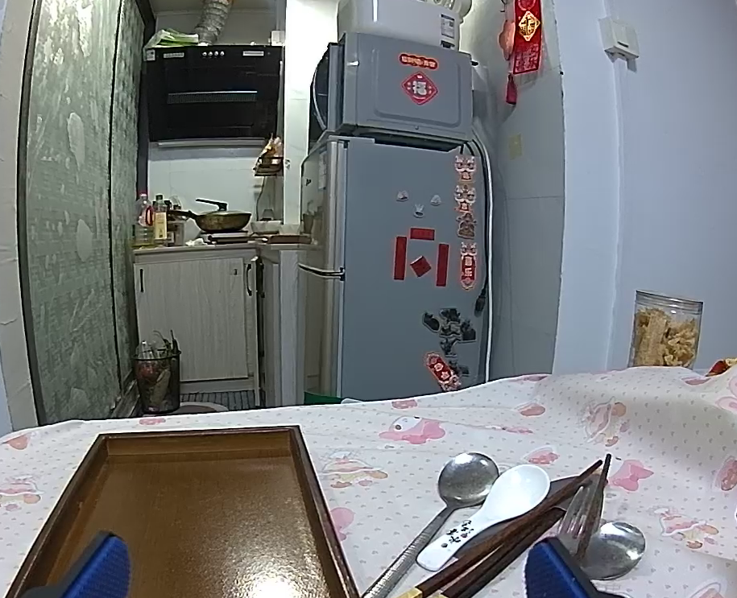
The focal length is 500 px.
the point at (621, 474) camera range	37.5 cm
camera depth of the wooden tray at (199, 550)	25.0 cm
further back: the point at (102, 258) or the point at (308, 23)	the point at (308, 23)
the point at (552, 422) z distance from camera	51.0 cm
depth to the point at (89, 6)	122.6 cm
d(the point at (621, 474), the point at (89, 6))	179.7 cm
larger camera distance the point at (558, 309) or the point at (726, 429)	the point at (558, 309)
